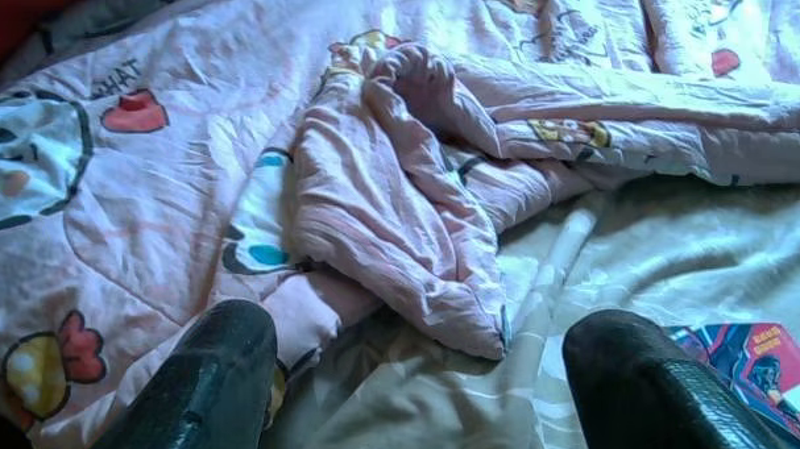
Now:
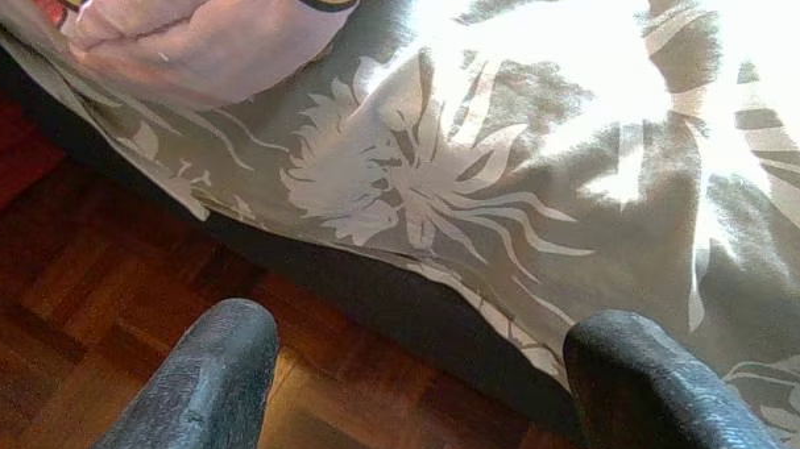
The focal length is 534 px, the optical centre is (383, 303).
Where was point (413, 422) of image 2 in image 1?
out of view
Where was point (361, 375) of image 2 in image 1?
out of view
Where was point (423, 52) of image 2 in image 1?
out of view
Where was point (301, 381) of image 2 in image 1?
out of view
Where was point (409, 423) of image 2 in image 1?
out of view
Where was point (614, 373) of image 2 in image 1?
on the gripper
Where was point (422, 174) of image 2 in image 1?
out of view
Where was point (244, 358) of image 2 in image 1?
on the gripper
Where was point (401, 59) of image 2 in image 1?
out of view
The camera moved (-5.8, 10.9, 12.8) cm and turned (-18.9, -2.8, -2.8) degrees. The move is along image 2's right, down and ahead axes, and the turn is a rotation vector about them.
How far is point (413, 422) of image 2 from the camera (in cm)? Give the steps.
Same point in image 1: out of view, so can't triangulate
Depth ≈ 62.6 cm
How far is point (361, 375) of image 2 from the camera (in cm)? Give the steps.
Same point in image 1: out of view, so can't triangulate
Depth ≈ 64.8 cm
